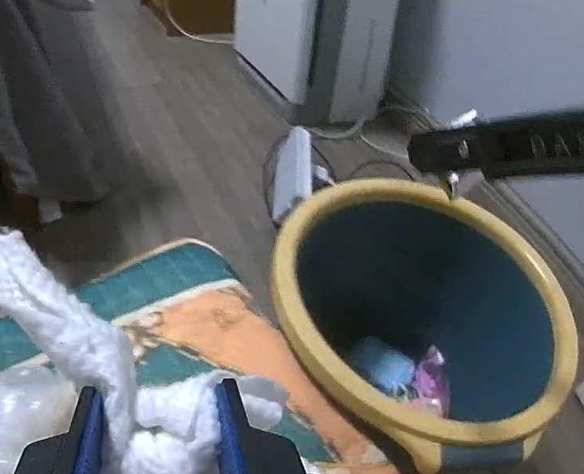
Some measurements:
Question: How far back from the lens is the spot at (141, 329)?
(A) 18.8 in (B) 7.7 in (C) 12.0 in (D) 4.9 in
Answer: (C)

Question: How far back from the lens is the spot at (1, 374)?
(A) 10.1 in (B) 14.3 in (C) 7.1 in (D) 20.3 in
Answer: (A)

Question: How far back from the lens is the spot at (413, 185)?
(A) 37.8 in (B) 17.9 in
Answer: (B)

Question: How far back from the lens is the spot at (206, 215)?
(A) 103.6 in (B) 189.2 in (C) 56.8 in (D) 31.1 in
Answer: (D)

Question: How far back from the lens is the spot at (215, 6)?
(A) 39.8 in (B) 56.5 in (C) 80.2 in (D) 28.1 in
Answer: (B)

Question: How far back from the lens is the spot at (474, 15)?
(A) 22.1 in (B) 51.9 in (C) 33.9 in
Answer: (C)

